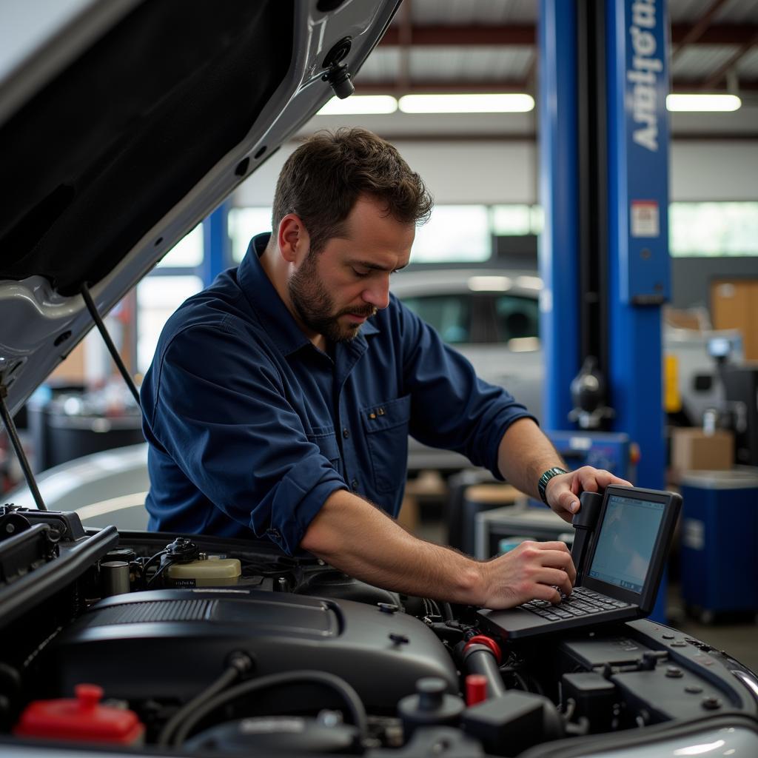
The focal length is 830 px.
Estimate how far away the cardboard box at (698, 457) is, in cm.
417.2
